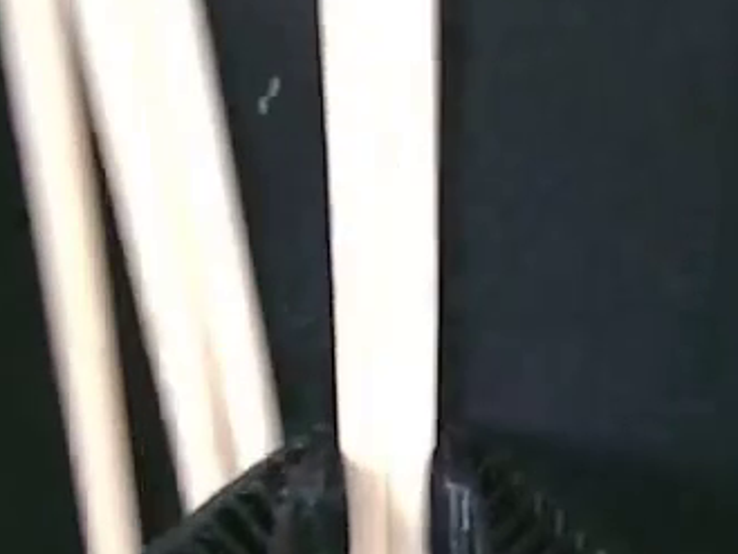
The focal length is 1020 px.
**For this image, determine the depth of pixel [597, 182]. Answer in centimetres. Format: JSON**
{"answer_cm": 12}

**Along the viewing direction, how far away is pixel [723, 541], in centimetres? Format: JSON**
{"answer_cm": 13}

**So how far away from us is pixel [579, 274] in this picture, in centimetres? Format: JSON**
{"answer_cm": 13}

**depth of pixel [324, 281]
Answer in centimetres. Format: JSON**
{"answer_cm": 13}

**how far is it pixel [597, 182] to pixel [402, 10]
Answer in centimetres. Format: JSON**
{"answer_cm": 3}

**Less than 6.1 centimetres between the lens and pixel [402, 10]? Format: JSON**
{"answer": false}

